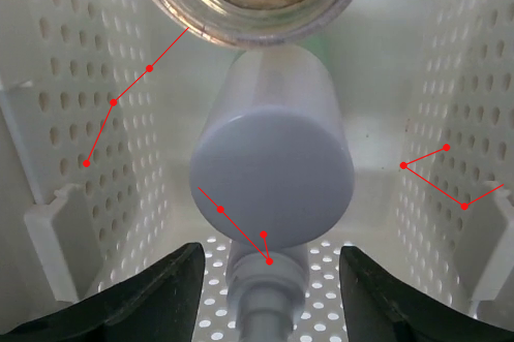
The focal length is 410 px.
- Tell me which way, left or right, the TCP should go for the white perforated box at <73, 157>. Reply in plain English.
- Left for the white perforated box at <73, 157>.
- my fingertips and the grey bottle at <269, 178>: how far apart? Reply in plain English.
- Estimated at 8.3cm.
